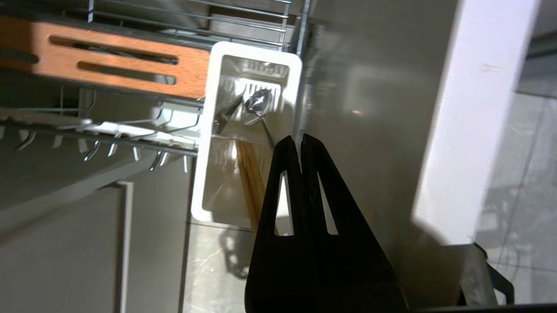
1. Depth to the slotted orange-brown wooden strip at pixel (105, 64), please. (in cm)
28.4 centimeters
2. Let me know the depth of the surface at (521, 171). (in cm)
83.5 centimeters
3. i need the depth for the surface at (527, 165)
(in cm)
83.2 centimeters
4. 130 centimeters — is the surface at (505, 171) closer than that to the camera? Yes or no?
yes
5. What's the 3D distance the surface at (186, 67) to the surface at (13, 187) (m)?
0.213 meters
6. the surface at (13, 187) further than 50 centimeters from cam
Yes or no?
no
